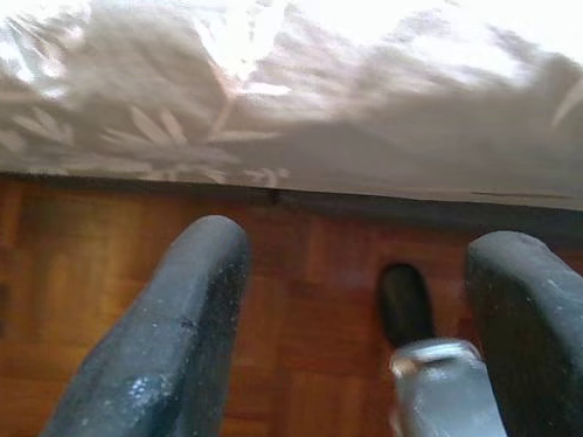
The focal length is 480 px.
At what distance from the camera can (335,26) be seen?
239 mm

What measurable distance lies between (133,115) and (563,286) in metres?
0.277

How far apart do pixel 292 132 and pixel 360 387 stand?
1.725ft

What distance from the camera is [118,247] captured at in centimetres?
74.7

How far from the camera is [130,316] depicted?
6.7 cm

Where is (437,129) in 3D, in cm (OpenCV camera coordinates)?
(8.7, -5.3, 27.7)

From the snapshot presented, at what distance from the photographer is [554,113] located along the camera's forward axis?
0.860 ft

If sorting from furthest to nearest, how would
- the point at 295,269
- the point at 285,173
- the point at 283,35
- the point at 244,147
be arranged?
1. the point at 295,269
2. the point at 285,173
3. the point at 244,147
4. the point at 283,35

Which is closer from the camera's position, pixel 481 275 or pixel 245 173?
pixel 481 275

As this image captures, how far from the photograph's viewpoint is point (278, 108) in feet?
0.903

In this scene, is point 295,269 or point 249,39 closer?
point 249,39

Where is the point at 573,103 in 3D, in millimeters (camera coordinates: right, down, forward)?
(159, -65, 257)

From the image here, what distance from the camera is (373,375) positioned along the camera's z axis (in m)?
0.705

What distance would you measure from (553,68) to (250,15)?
16.3 centimetres

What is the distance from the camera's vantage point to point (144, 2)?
0.243 metres

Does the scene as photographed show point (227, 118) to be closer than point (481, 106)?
No

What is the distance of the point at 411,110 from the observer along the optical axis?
26.7 cm

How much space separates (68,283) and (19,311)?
8.9 centimetres

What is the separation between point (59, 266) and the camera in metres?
0.752

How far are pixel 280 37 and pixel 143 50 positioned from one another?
74 mm

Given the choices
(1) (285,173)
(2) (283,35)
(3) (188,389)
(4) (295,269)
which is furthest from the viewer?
(4) (295,269)

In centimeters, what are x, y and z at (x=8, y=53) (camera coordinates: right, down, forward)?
(-15.6, -9.1, 27.1)

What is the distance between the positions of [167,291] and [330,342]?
66.8 cm
